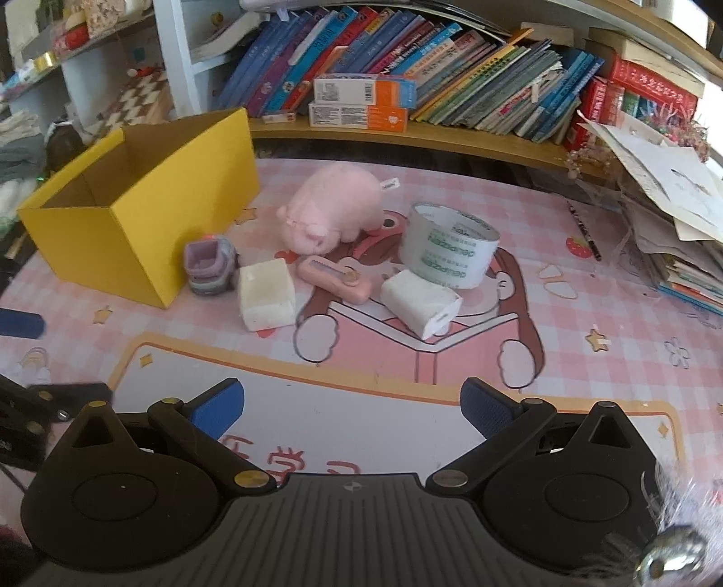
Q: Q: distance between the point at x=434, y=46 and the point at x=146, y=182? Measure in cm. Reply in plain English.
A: About 41.6 cm.
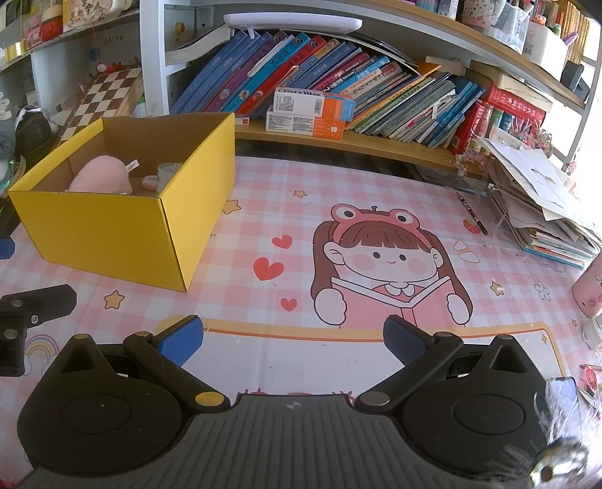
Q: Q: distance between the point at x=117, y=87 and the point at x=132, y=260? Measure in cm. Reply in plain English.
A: About 41.5 cm.
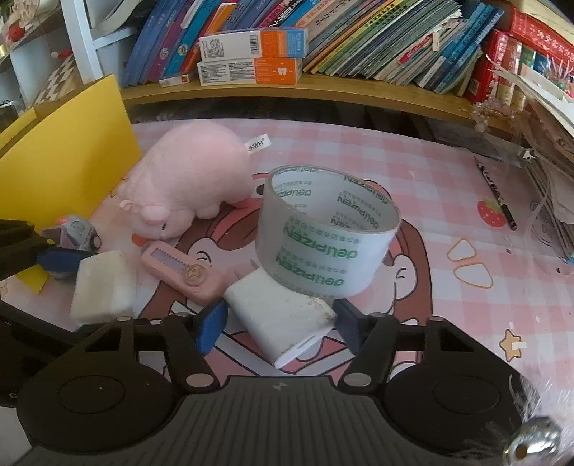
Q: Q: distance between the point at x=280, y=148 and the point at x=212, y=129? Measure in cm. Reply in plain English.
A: About 11.1 cm.
